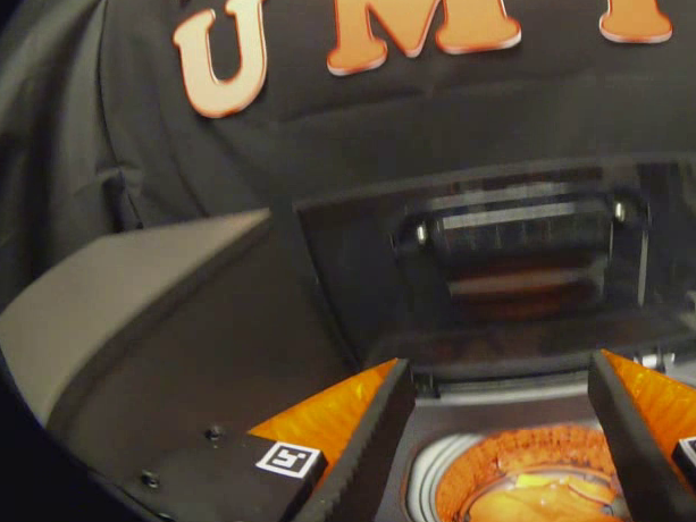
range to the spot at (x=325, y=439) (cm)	10.3
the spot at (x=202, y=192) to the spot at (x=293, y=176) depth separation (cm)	13.2
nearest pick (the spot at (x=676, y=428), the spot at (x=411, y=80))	spot at (x=676, y=428)
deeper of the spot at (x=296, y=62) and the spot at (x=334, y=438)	spot at (x=296, y=62)
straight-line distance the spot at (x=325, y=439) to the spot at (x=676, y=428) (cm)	10.5
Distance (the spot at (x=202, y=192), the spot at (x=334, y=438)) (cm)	95.6
